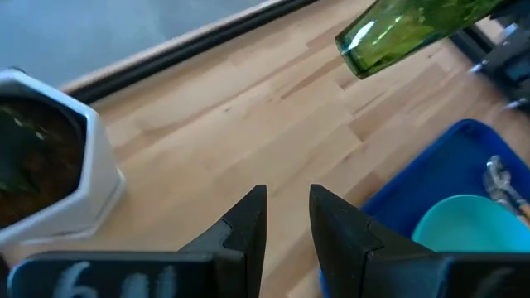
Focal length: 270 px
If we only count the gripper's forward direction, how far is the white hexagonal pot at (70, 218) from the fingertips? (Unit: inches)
Approximately 4.1 in.

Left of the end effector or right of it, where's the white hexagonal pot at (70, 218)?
I'm going with left.

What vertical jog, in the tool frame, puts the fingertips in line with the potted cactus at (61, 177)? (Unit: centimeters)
It's 4.0 cm down in the gripper's frame.

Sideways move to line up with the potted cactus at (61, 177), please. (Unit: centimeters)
Estimate: 18.0 cm left.

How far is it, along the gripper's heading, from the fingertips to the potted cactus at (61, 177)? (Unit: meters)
Something like 0.101 m.

